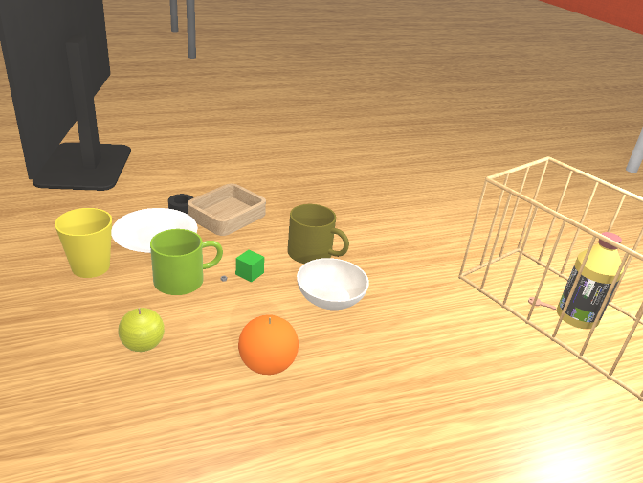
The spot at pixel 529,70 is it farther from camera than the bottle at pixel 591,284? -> Yes
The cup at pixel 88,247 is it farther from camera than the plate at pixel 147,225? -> No
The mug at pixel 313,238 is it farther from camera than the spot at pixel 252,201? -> No
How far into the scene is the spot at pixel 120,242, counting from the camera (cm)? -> It's roughly 101.9 cm from the lens.
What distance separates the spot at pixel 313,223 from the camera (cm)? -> I'd estimate 109.9 cm.
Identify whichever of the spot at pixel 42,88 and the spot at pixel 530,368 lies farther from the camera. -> The spot at pixel 42,88 is the farther one.
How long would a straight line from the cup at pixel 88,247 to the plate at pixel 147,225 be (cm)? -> Looks like 19.3 cm.
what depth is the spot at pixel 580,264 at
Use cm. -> Close to 93.4 cm.
